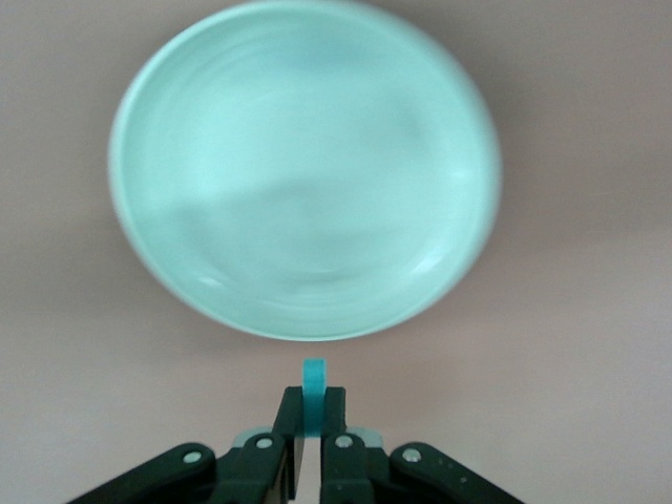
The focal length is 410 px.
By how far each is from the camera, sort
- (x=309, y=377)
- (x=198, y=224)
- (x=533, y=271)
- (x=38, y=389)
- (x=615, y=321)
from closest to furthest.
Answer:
(x=309, y=377) < (x=198, y=224) < (x=533, y=271) < (x=615, y=321) < (x=38, y=389)

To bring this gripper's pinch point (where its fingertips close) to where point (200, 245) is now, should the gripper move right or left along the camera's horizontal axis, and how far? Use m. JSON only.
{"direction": "left", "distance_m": 0.075}

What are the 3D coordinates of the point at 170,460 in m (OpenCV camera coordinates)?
(-0.045, 0.054, 0.107)

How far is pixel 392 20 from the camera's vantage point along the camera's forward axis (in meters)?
0.190

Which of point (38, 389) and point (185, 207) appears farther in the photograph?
point (38, 389)

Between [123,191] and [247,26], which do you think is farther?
[123,191]

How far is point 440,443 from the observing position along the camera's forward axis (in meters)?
0.404

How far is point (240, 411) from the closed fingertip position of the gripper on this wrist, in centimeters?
23.2

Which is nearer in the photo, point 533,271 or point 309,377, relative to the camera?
point 309,377

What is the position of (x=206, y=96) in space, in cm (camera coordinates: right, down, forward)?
(-6.6, -8.0, 20.1)

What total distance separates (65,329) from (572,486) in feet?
1.777

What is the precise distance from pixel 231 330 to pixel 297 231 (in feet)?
0.352

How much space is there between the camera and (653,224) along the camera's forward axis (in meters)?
0.257

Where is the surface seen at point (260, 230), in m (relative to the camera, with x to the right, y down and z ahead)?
(-0.048, -0.016, 0.250)

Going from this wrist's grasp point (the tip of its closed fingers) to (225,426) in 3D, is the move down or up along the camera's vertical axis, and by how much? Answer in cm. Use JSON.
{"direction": "down", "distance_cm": 9.9}

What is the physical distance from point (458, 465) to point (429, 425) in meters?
0.304

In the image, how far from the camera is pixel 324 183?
23.2 cm

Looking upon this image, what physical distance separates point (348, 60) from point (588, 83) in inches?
4.91

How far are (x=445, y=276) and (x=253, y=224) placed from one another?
0.120 m

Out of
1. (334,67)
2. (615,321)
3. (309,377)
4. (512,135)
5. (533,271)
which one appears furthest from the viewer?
(615,321)

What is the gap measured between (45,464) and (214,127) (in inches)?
16.72

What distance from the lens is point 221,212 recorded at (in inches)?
9.52

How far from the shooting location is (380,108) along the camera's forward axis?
20.7cm

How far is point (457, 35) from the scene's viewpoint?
0.636 feet

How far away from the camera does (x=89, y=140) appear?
0.725 feet

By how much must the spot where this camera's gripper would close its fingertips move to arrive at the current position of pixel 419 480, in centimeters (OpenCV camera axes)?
(3.0, -0.7, -6.5)

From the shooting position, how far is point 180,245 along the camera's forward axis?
244 mm
